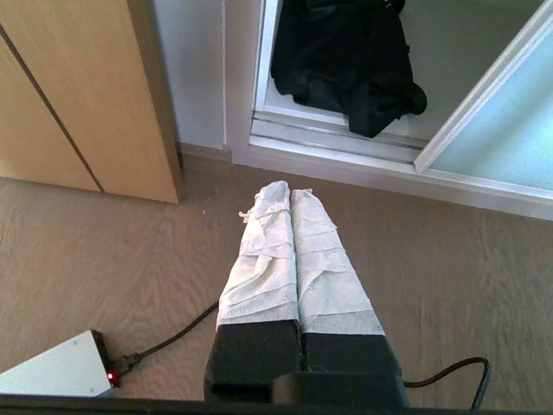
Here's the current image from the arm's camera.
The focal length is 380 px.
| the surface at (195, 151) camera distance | 74.4 centimetres |
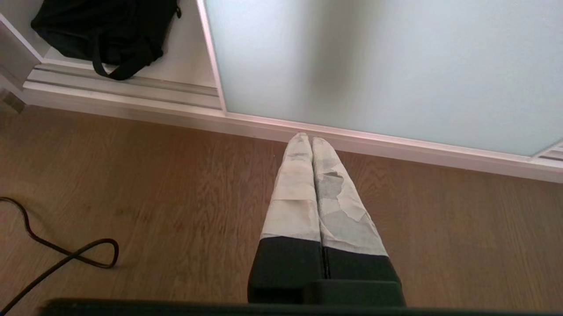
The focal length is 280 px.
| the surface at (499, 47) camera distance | 45.4 centimetres |
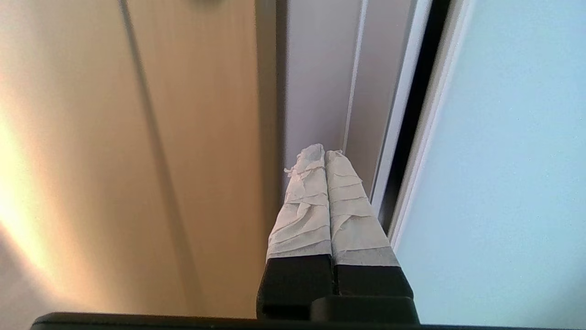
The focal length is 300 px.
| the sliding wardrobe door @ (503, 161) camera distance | 36.6 centimetres |
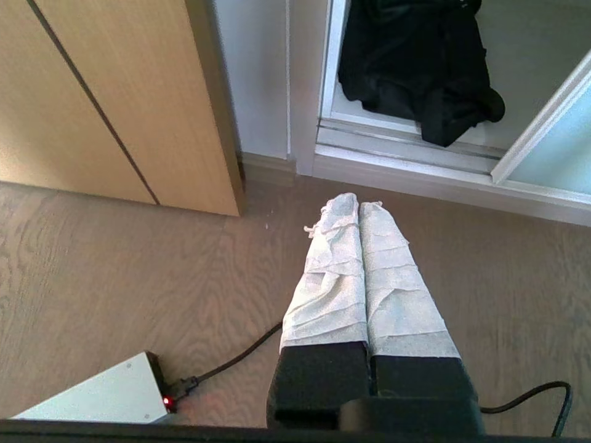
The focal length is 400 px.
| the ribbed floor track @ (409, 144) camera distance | 76.5 centimetres |
